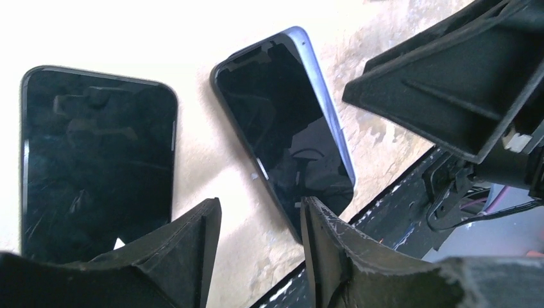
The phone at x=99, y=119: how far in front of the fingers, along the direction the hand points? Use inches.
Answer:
1.2 inches
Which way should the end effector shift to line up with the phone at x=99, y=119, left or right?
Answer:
left
